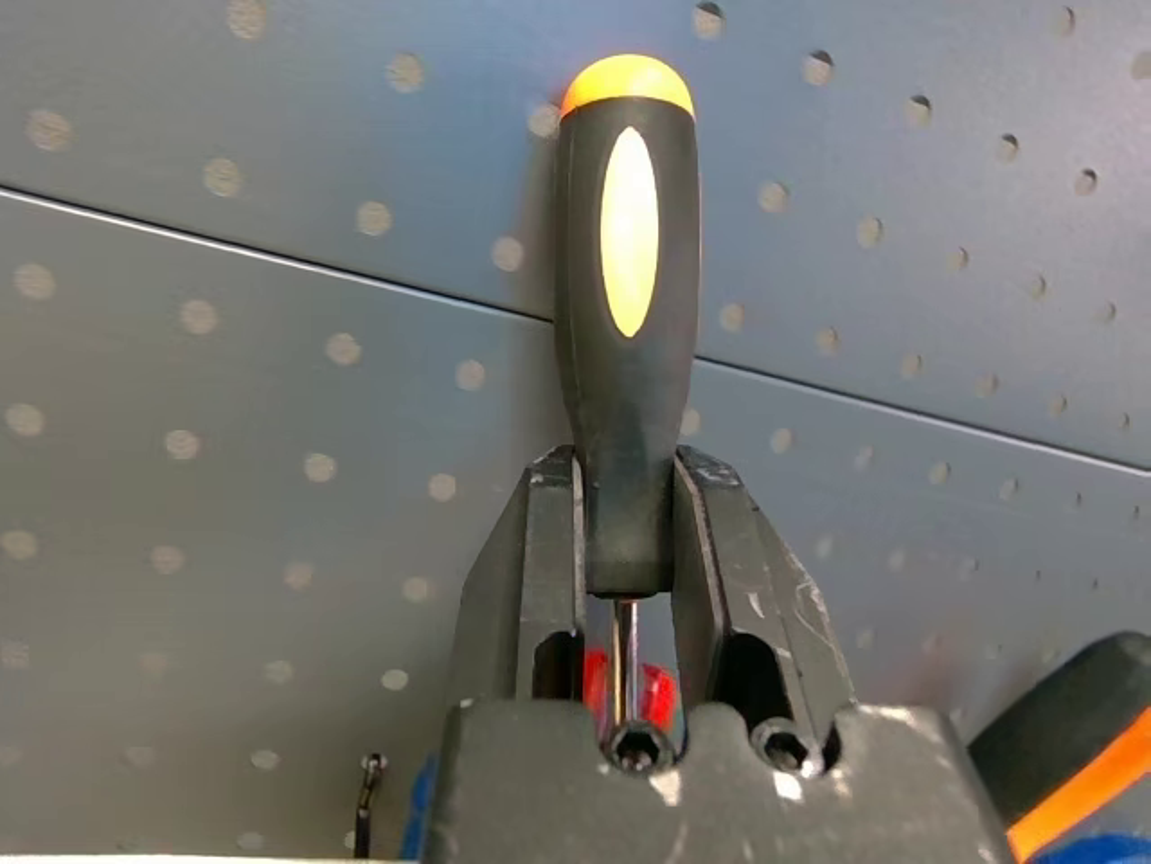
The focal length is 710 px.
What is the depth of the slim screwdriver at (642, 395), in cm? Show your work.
True size ≈ 2.0 cm
Edge pixels: (563, 395), (686, 395)
Size in the image = 686 - 563 = 123 px
Distance from the camera = focal length × true size / size in the image = 710 × 2.0 / 123 = 11.5 cm
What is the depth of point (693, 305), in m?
0.11
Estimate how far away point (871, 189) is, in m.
0.15
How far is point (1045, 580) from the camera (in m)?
0.20
